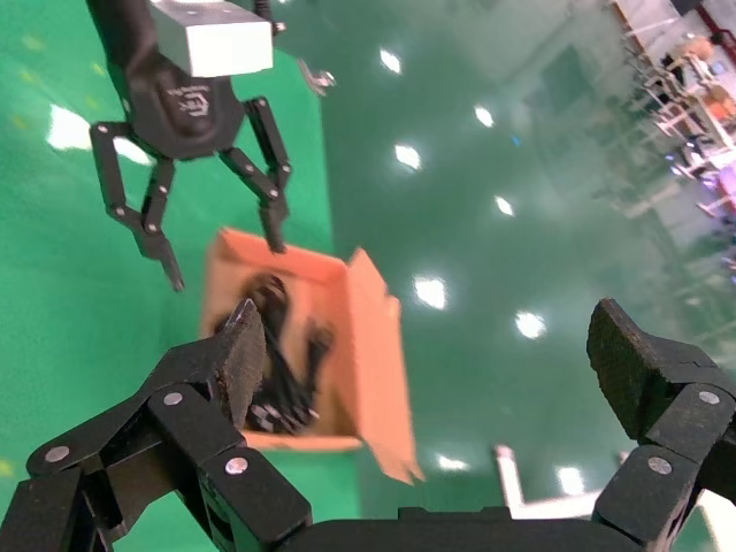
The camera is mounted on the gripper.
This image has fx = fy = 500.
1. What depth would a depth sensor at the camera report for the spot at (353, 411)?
61.4cm
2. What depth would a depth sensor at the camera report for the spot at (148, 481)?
9.6cm
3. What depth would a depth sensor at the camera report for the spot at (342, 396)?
62.7cm
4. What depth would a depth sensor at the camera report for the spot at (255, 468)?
8.1cm
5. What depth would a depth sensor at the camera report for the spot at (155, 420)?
9.6cm
